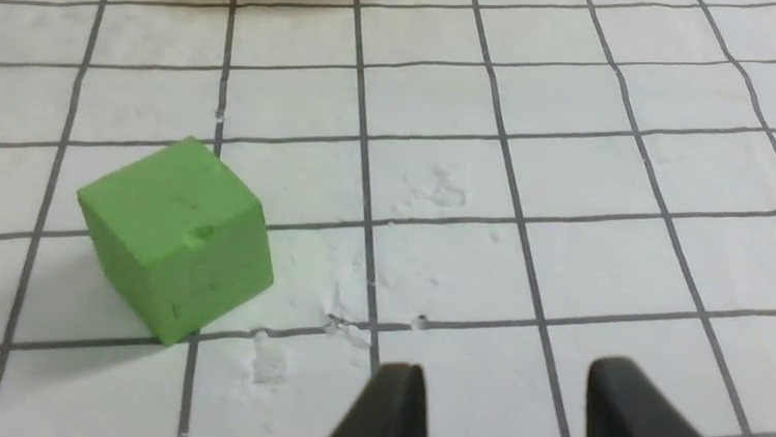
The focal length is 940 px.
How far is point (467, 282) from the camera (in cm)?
26.9
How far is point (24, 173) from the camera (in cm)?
29.0
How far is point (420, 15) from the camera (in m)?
0.364
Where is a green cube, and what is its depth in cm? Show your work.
Pixel: (177, 237)
Opposite edges: (140, 158), (223, 314)
Span in the image = √((223 - 140)² + (314 - 158)²) = 177 px
Real span ≈ 4.6 cm
Distance from the camera = focal length × real span / span in the image = 940 × 4.6 / 177 = 24.4 cm
